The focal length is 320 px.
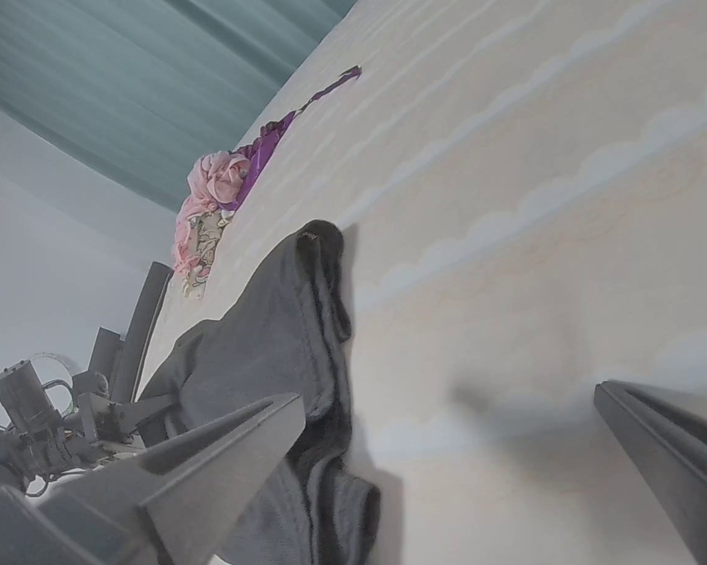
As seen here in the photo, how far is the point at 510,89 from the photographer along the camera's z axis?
0.14 meters

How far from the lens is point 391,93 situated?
26.4 centimetres

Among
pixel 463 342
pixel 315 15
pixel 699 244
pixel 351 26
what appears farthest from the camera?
pixel 315 15

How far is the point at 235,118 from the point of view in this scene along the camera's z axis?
1779 mm

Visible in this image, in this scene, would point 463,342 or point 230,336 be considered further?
point 230,336

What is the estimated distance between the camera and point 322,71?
0.63 meters

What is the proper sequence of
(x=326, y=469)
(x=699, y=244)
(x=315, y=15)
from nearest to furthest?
1. (x=699, y=244)
2. (x=326, y=469)
3. (x=315, y=15)

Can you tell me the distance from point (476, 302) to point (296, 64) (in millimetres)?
1766

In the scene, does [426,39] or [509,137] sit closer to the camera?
[509,137]

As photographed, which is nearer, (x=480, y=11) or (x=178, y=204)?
(x=480, y=11)

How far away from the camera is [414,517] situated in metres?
0.11

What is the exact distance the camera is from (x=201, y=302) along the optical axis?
61.3 centimetres

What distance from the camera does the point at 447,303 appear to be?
131 millimetres

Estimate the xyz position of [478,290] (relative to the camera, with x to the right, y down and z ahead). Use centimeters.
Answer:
(4.9, 0.4, 12.0)

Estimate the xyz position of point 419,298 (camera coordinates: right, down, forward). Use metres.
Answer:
(0.030, 0.008, 0.146)

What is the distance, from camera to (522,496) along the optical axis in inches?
3.16

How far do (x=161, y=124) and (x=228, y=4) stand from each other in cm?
96.9

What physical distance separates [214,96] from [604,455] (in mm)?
2115

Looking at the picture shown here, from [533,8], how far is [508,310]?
21.1 cm

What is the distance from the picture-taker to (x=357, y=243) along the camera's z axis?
21.0 centimetres

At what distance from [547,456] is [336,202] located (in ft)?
0.75

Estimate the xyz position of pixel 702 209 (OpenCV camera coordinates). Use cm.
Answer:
(10.0, -1.8, 5.5)

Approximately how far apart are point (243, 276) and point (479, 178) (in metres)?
0.34
